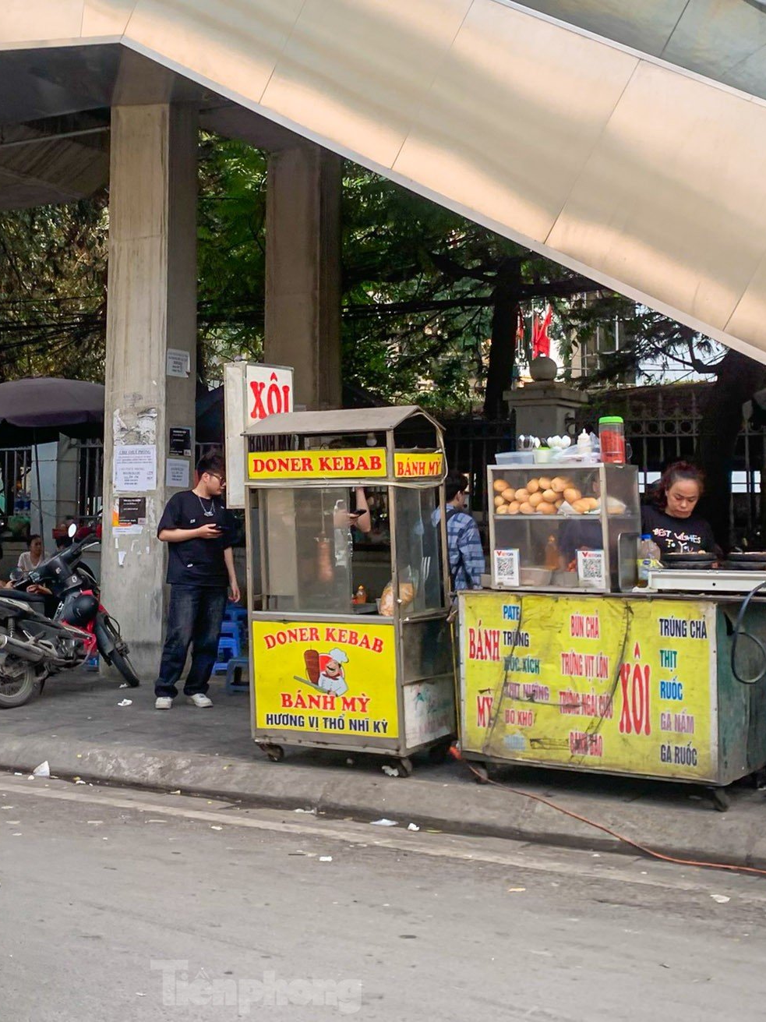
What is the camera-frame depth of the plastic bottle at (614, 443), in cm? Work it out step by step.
Opposite edges: (610, 415), (614, 464)
Real span parallel to the image plane ≈ 26.4 cm
Span in the image = sqrt((614 - 610)^2 + (464 - 415)^2) = 49 px
Focal length ≈ 1310 px
Depth = focal length * real span / span in the image = 1310 * 26.4 / 49 = 705.8 cm
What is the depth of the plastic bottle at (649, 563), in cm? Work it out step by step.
Opposite edges: (648, 533), (648, 587)
Real span parallel to the image plane ≈ 30.0 cm
Span in the image = 587 - 533 = 54 px
Depth = focal length * real span / span in the image = 1310 * 30.0 / 54 = 727.8 cm
